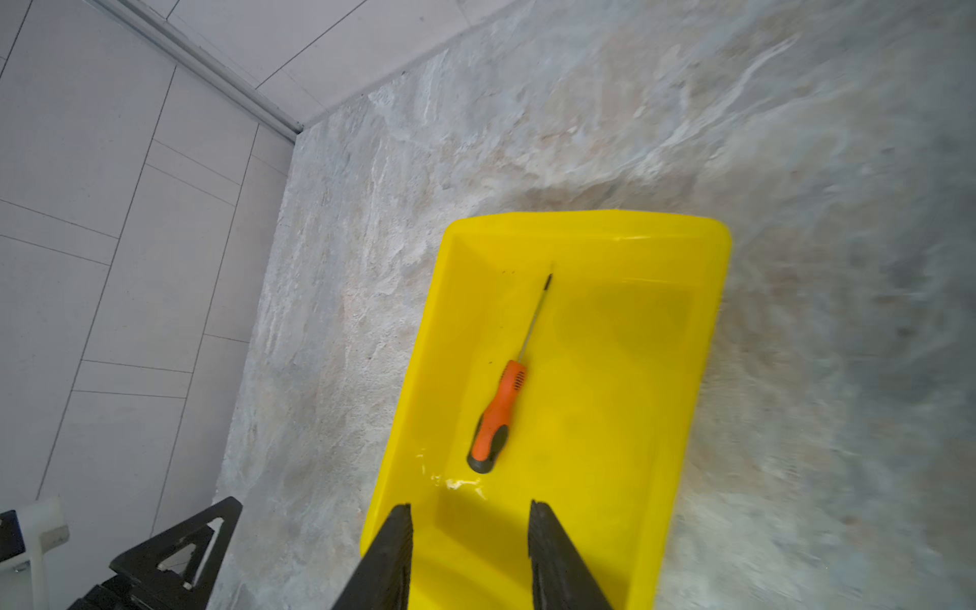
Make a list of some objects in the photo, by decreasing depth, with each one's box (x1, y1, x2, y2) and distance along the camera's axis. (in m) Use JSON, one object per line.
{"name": "orange black screwdriver", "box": [467, 273, 552, 474], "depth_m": 0.256}
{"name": "yellow plastic tray", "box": [360, 210, 731, 610], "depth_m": 0.246}

